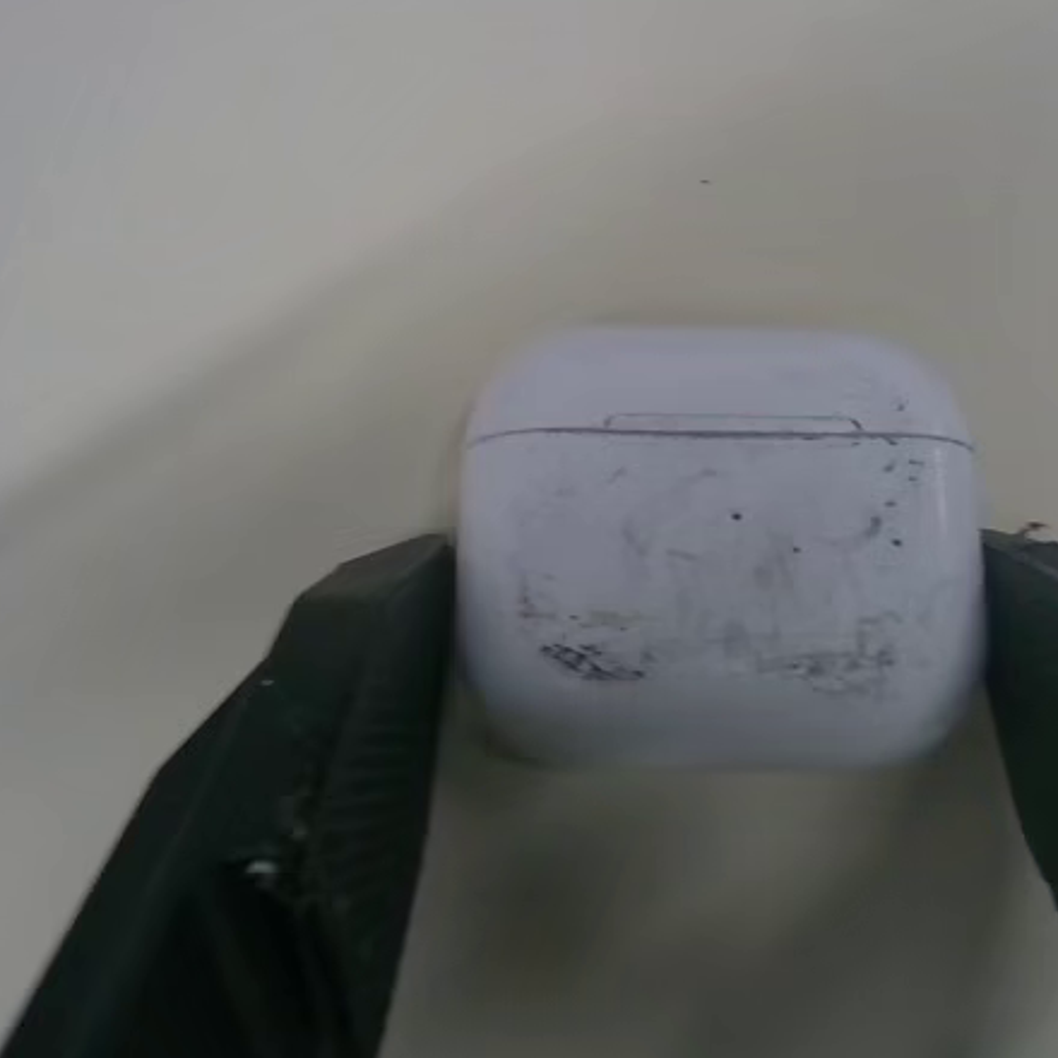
Q1. Width across the white earbud case @ (722, 561), please. [centimetres] Tell me briefly.
A1. 4.8 cm

